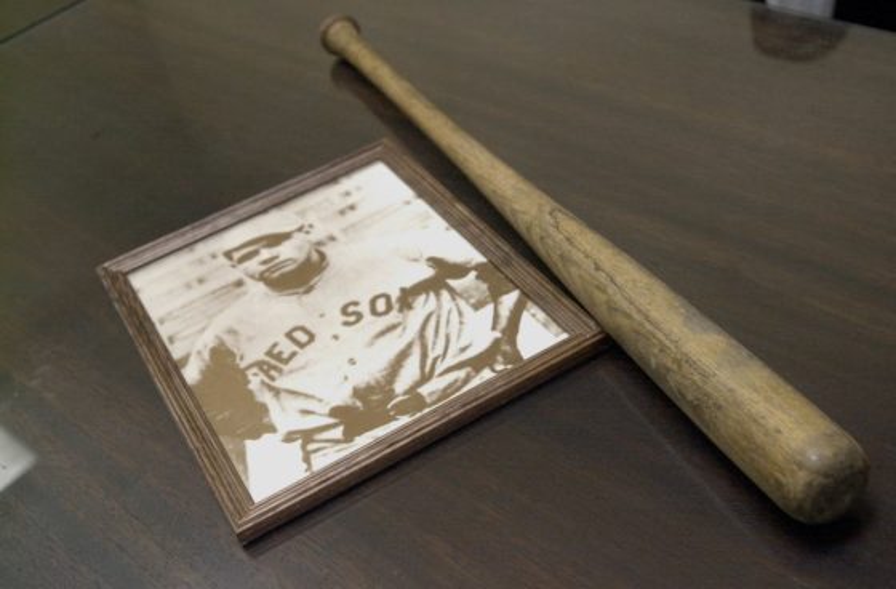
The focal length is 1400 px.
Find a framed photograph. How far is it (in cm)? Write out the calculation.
Pixel: (335, 330)
Edge pixels: (148, 364), (565, 296)
Size in pixels = √((565 - 148)² + (364 - 296)²) = 423 px
True size ≈ 35.6 cm
Distance from the camera = focal length × true size / size in pixels = 1400 × 35.6 / 423 = 117.8 cm
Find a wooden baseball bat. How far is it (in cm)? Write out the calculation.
Pixel: (652, 324)
Edge pixels: (325, 21), (848, 506)
Size in pixels = √((848 - 325)² + (506 - 21)²) = 713 px
True size ≈ 52.9 cm
Distance from the camera = focal length × true size / size in pixels = 1400 × 52.9 / 713 = 103.9 cm
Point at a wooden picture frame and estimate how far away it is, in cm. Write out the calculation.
Pixel: (400, 424)
Edge pixels: (146, 357), (573, 304)
Size in pixels = √((573 - 146)² + (357 - 304)²) = 430 px
True size ≈ 35.3 cm
Distance from the camera = focal length × true size / size in pixels = 1400 × 35.3 / 430 = 114.9 cm
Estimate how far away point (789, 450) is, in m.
0.956
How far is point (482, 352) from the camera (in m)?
1.130
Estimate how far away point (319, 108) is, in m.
1.473
